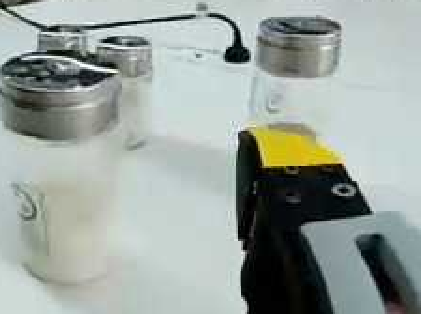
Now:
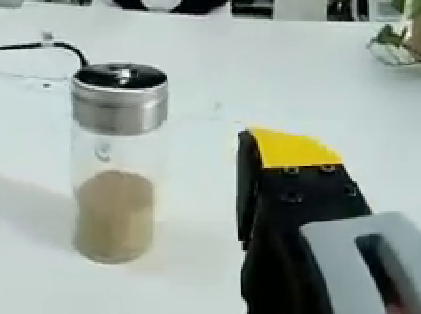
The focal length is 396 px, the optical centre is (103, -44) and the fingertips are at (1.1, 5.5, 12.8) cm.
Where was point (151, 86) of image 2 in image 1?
[325, 33]
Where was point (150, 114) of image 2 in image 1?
[325, 58]
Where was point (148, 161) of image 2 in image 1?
[315, 111]
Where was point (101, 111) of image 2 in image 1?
[285, 53]
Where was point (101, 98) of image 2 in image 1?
[286, 41]
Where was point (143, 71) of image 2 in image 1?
[316, 21]
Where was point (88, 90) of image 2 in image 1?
[274, 36]
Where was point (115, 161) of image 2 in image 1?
[283, 112]
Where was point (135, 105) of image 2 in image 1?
[314, 48]
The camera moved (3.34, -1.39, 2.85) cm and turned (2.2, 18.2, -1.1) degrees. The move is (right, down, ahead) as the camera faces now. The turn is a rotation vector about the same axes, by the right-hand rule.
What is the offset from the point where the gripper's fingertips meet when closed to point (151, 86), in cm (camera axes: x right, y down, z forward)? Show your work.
In image 1: (325, 33)
Lens distortion: too large to triangulate
Depth by eye ~ 19.4 cm
Right of the camera ~ 2.5 cm
Down from the camera ~ 6.7 cm
Offset = (right, down, depth) - fingertips = (2.5, 6.7, 19.4) - (1.1, 5.5, 12.8) = (1.4, 1.2, 6.6) cm
Between the fingers? no
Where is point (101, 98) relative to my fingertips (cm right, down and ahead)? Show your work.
In image 1: (286, 41)
Lens distortion: too large to triangulate
Depth by eye ~ 19.0 cm
Right of the camera ~ -0.1 cm
Down from the camera ~ 7.2 cm
Offset = (right, down, depth) - fingertips = (-0.1, 7.2, 19.0) - (1.1, 5.5, 12.8) = (-1.2, 1.7, 6.2) cm
Between the fingers? no
